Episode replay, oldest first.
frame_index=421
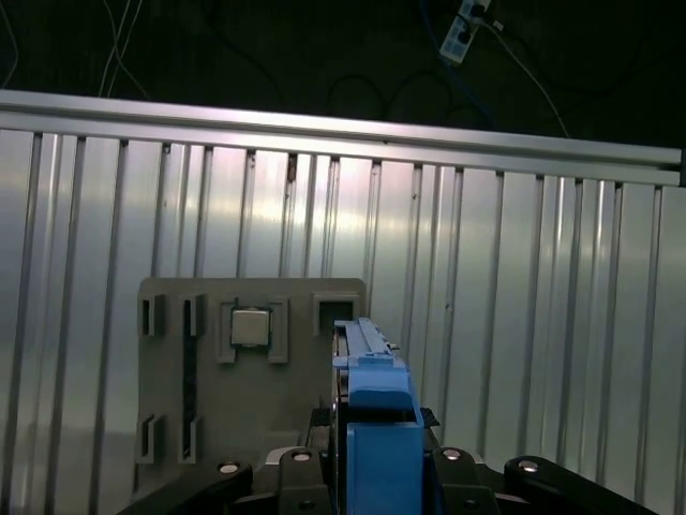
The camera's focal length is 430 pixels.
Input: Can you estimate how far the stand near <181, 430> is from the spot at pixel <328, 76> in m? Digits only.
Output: 1.126
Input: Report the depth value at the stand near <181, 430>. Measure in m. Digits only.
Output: 0.367
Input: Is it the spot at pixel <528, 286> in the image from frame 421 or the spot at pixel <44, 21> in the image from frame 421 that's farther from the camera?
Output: spot at pixel <44, 21> in the image from frame 421
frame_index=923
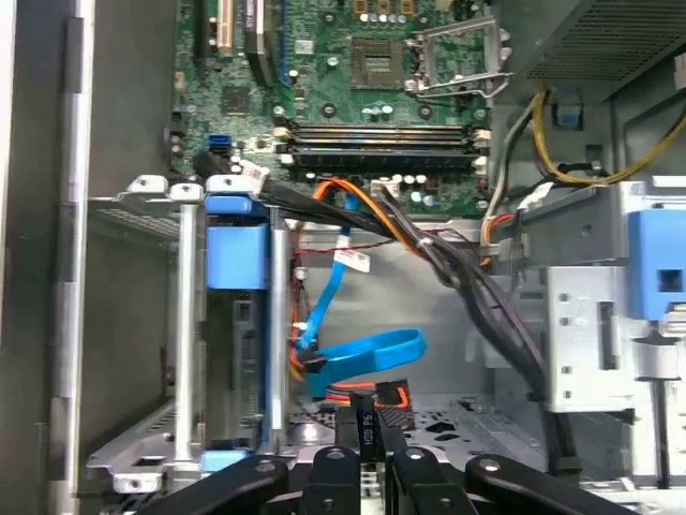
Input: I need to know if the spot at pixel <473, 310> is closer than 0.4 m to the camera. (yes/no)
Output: Yes
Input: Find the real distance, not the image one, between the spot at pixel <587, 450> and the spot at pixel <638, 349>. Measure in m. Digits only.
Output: 0.055
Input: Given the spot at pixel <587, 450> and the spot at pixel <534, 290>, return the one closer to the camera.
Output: spot at pixel <587, 450>
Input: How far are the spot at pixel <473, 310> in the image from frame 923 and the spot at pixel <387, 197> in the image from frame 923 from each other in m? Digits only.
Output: 0.101
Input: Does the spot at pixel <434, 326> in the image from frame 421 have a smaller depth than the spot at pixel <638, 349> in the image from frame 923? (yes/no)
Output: No
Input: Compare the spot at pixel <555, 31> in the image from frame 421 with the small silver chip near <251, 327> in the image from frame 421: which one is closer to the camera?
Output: small silver chip near <251, 327> in the image from frame 421
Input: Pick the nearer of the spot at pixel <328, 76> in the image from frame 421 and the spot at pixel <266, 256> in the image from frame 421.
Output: spot at pixel <266, 256> in the image from frame 421
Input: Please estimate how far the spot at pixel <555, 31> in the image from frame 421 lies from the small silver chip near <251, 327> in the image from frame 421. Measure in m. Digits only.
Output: 1.391
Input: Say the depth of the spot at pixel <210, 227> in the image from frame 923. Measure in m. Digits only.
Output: 0.181
